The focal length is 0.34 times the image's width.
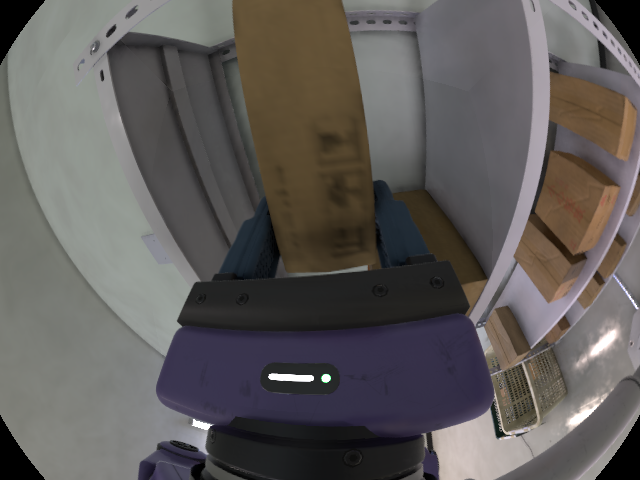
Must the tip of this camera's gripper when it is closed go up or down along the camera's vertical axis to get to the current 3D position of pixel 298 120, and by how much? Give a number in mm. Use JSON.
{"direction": "up", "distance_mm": 32}

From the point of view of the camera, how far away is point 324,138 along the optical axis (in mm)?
98

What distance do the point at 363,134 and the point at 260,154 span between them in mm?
52

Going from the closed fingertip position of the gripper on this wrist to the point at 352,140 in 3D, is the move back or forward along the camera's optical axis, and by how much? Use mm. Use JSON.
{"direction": "back", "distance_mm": 55}

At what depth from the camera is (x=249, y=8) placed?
0.211 ft

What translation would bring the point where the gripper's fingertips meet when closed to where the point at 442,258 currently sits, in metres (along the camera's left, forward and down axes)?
(-0.187, 0.154, 0.054)

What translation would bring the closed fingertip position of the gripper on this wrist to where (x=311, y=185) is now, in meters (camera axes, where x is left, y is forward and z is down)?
(0.008, -0.042, -0.003)

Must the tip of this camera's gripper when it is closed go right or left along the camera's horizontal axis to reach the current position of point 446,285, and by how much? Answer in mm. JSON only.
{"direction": "right", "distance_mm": 34}

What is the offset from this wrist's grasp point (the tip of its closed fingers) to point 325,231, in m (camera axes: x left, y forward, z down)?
(0.001, -0.031, 0.020)

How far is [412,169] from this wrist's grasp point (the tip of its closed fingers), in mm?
430

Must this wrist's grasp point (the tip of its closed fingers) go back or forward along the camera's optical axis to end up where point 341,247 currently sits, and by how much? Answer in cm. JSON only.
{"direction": "back", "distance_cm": 2.6}

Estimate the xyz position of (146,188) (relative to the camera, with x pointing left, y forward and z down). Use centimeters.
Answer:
(19.3, 18.6, -5.7)

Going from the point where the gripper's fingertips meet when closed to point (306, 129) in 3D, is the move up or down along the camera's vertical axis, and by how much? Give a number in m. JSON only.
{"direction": "up", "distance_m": 0.028}

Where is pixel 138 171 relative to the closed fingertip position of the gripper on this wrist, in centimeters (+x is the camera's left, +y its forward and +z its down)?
(20.1, 2.2, -5.0)

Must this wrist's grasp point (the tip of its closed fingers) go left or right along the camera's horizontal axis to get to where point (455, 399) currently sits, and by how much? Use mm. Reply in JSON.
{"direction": "right", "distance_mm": 26}

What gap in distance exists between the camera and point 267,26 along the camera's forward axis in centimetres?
7.0

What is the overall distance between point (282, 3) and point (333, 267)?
6.09 inches

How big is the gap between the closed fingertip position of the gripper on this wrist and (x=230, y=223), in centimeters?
31.2

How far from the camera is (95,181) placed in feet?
1.65
